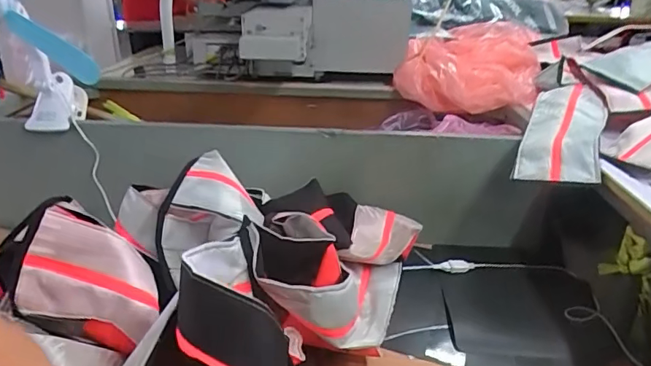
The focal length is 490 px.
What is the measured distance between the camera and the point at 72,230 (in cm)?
63.0

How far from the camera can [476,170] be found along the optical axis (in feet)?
3.20

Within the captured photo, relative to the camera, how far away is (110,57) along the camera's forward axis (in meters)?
2.66

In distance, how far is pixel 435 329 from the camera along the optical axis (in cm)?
79.2

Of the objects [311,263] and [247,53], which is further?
[247,53]

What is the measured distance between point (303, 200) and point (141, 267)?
10.77 inches

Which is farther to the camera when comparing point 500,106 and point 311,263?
point 500,106

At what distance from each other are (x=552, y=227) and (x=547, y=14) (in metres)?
1.90

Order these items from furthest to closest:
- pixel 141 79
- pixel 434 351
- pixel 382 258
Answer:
pixel 141 79, pixel 382 258, pixel 434 351

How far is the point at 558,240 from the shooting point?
3.418ft

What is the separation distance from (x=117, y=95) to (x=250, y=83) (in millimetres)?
348

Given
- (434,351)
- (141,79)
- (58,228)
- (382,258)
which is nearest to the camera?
(58,228)

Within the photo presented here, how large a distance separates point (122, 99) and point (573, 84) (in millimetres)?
1096

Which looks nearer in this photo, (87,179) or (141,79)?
(87,179)

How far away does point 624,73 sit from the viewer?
1.09 metres

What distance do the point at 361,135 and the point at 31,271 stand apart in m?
0.58

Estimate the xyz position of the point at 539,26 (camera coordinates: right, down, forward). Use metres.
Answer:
(1.069, -0.782, 2.454)

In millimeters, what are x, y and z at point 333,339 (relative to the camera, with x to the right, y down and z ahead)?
(10, 194, 610)

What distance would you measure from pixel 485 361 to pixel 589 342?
0.583 feet

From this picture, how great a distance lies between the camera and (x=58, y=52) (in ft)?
2.72

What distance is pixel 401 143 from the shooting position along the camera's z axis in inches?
37.31

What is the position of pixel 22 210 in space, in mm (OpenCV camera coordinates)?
(-623, 56, 1012)

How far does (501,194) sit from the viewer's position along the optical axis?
0.99m
